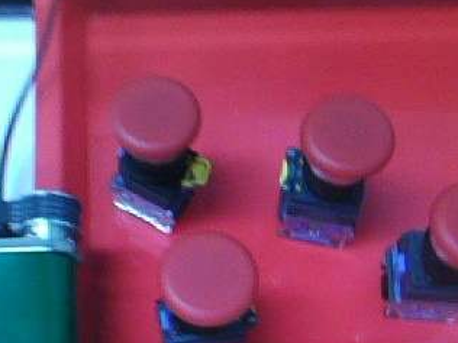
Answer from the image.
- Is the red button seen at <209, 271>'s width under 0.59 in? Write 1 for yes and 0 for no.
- 0
